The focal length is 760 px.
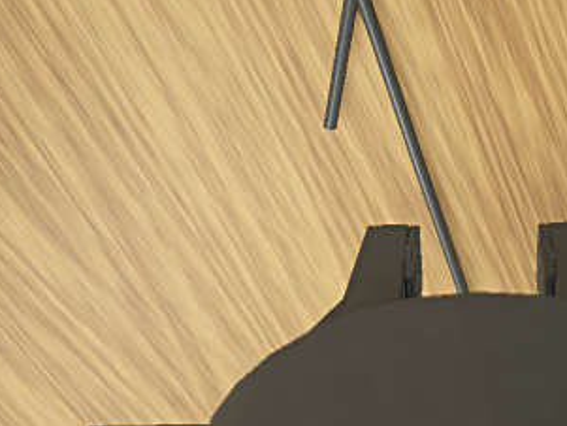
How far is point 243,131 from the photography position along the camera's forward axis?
0.26 m

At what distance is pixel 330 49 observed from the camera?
0.789 feet

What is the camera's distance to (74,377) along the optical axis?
340 millimetres

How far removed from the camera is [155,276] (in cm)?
30.4
